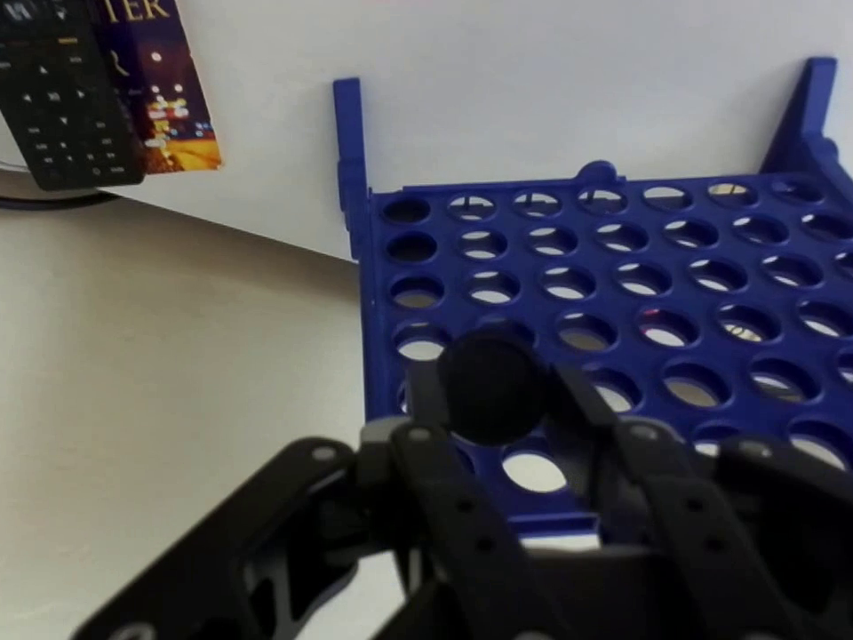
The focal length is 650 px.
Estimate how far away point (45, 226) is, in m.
0.41
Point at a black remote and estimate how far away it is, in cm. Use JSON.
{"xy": [30, 36], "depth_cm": 28.4}
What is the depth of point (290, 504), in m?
0.10
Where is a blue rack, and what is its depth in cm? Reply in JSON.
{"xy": [725, 290], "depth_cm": 27.6}
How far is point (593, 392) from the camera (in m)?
0.14
